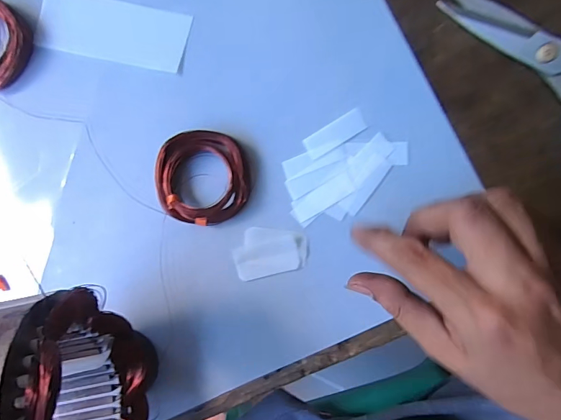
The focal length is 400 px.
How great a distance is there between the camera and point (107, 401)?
0.237 meters

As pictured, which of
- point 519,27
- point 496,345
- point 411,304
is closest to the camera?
point 496,345

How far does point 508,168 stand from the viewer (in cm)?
27.4

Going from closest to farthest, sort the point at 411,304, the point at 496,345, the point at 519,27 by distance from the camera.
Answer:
the point at 496,345, the point at 411,304, the point at 519,27

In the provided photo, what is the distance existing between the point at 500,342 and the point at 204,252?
0.183m

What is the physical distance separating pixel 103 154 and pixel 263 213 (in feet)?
0.381

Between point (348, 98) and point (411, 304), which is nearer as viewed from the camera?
point (411, 304)

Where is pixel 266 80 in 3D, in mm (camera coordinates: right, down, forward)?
(-12, -90, 293)

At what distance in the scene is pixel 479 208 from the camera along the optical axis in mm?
200

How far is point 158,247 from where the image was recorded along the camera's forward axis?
0.269m

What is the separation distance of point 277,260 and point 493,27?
0.666 ft

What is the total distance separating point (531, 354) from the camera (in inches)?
7.59

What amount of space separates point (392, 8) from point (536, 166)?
0.140 metres

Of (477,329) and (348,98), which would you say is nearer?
(477,329)

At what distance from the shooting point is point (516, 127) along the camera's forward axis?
27.6 cm

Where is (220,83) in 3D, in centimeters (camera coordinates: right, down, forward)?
(-4.4, -8.8, 29.3)

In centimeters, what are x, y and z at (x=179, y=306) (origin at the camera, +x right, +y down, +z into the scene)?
(-7.1, 6.7, 27.2)

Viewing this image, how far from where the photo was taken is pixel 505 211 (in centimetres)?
20.4

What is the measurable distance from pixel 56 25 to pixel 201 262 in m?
0.206

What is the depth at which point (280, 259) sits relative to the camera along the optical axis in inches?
10.94

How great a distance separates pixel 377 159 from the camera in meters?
0.280

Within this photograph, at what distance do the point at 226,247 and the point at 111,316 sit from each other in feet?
0.289

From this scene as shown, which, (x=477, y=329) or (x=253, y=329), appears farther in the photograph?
(x=253, y=329)
